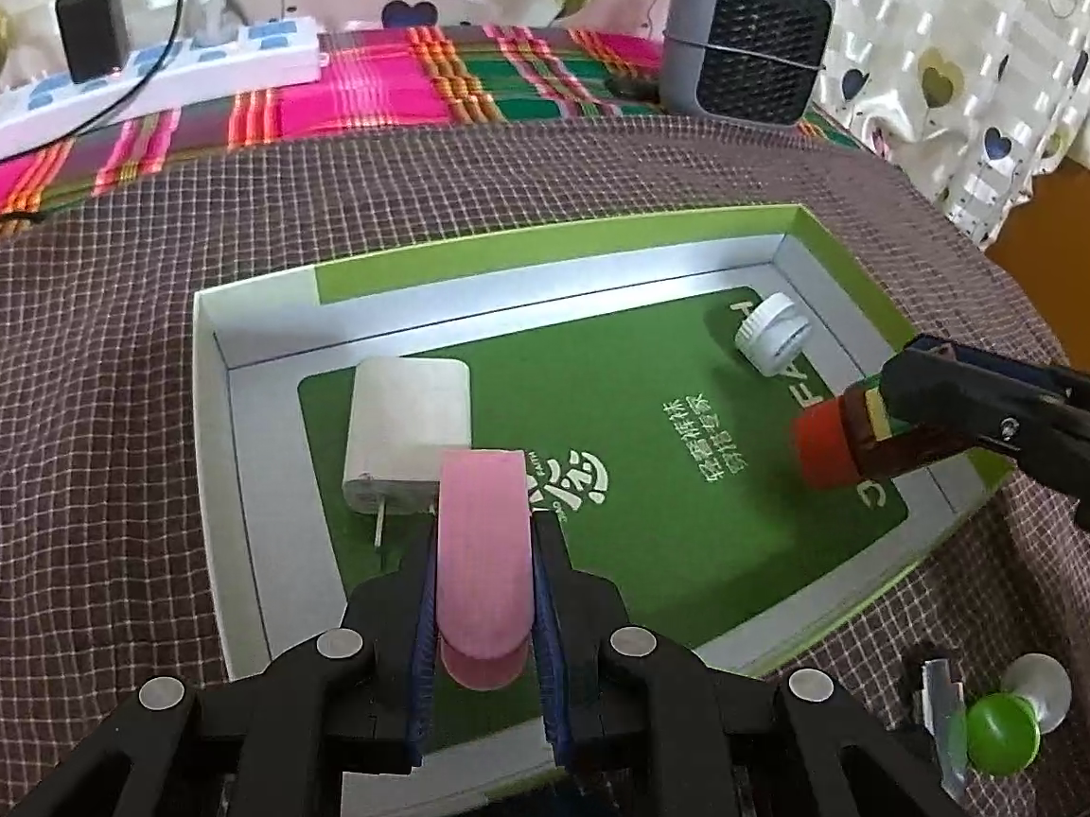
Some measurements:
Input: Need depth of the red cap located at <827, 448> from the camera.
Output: Around 14.9cm.
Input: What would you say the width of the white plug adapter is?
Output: Around 3.2cm.
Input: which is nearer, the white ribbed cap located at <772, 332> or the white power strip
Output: The white ribbed cap.
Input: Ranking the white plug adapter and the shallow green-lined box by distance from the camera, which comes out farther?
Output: The shallow green-lined box.
